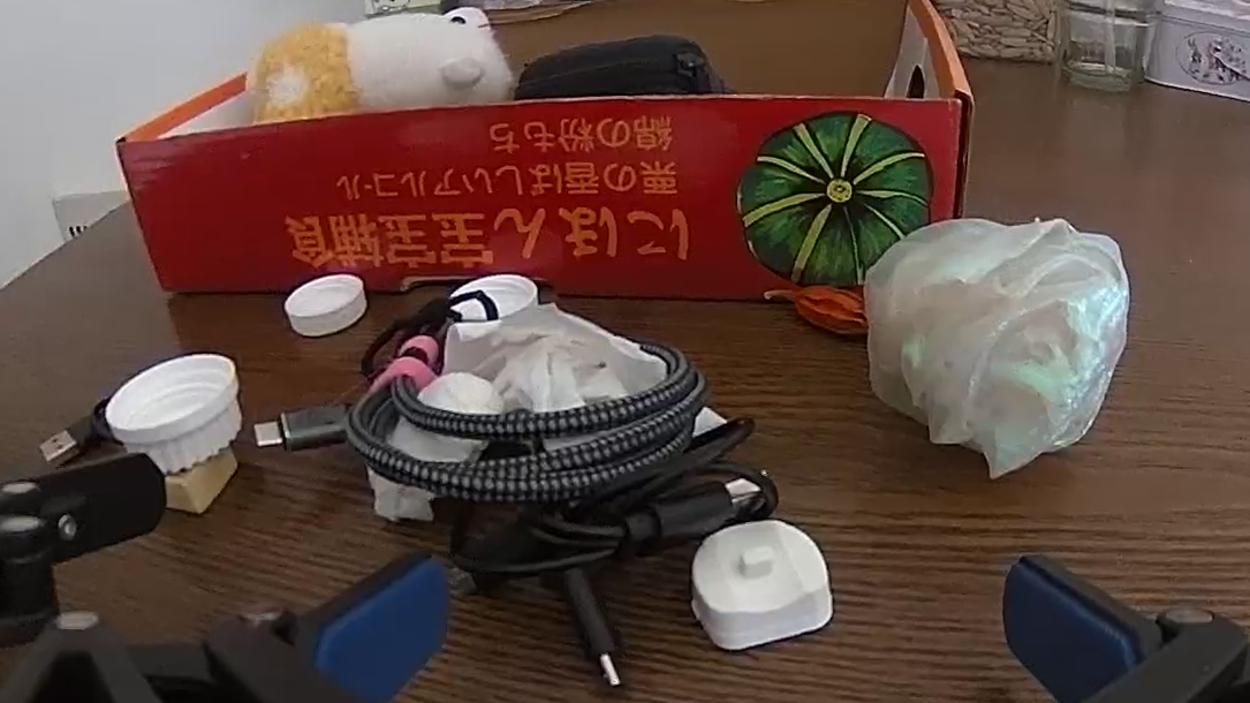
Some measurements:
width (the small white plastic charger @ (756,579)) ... 0.028 m.
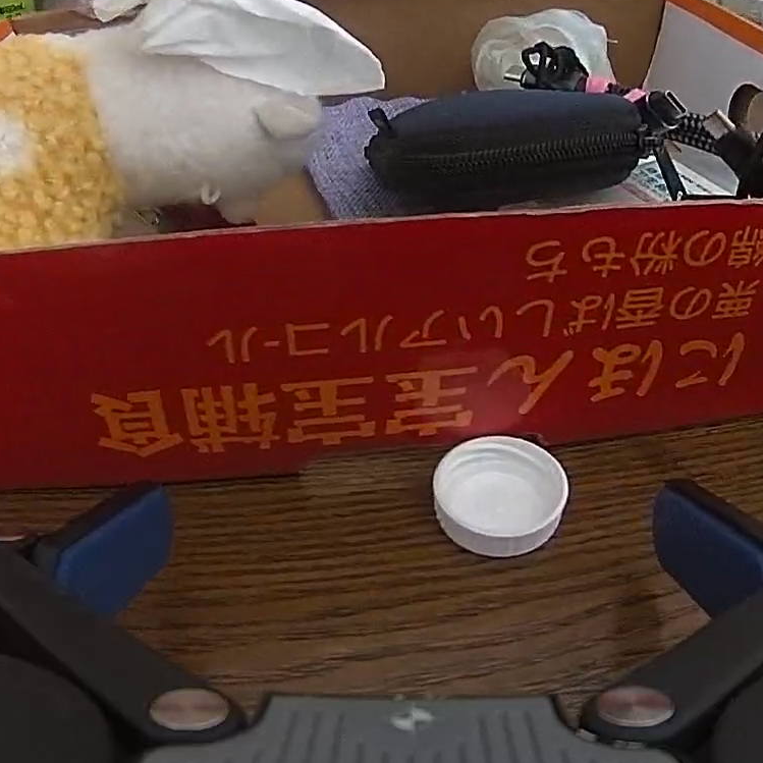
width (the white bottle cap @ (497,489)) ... 0.030 m.
